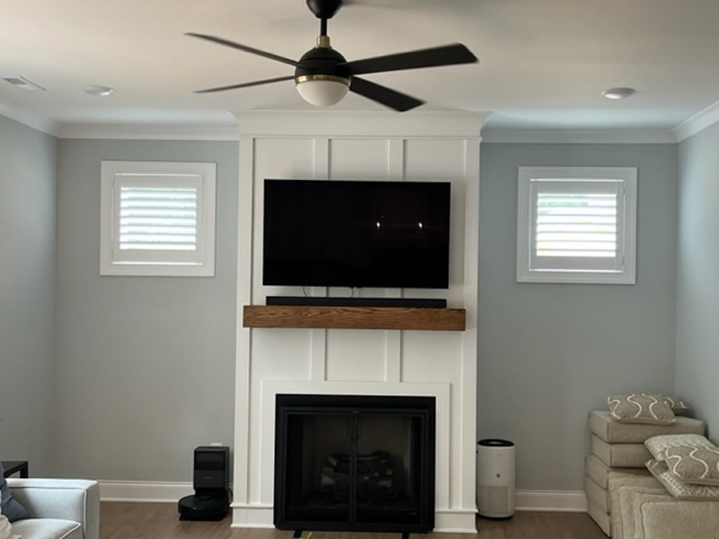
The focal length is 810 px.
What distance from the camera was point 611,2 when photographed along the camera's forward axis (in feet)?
9.89

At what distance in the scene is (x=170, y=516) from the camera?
540 centimetres

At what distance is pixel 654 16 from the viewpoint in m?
3.17

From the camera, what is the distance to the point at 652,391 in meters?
5.60

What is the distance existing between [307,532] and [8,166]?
296 centimetres

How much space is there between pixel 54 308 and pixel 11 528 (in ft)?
8.19

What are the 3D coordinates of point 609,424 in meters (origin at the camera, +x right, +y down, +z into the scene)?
(1.59, 0.98, 5.14)

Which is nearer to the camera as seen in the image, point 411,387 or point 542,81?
point 542,81

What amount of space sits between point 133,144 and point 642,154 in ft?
11.9

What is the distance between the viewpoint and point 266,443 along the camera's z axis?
5156 mm

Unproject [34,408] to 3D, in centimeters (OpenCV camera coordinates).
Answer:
(-222, 95, 554)

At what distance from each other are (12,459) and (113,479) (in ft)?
2.52

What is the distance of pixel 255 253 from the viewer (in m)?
5.17

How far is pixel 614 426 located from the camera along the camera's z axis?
5121 mm

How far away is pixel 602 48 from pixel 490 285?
2374 millimetres

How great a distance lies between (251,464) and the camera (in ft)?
16.9

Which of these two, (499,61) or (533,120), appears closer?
(499,61)

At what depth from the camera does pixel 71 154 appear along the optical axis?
19.2ft

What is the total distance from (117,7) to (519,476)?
4.10 m

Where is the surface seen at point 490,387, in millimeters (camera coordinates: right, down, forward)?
(923, 834, 5703)

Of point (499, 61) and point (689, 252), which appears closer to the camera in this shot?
point (499, 61)
